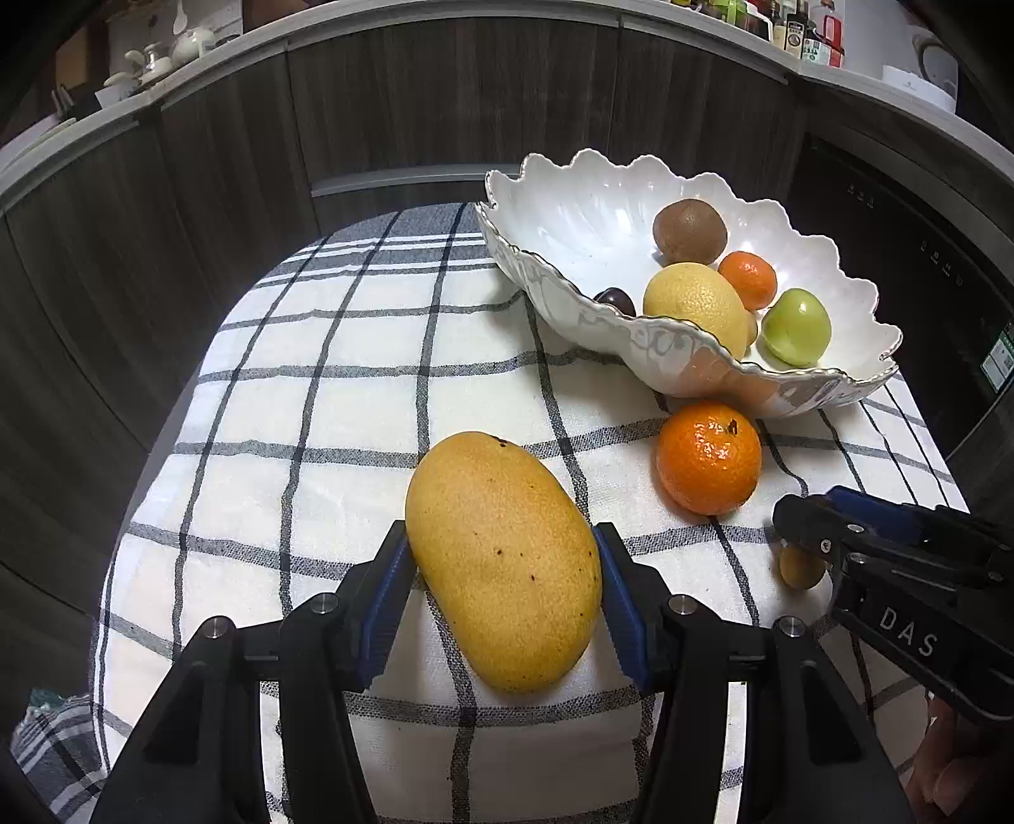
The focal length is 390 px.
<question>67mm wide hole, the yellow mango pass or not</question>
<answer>Yep.</answer>
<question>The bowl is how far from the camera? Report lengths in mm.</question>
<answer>263mm.</answer>
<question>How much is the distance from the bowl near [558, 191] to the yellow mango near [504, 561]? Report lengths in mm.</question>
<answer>283mm.</answer>
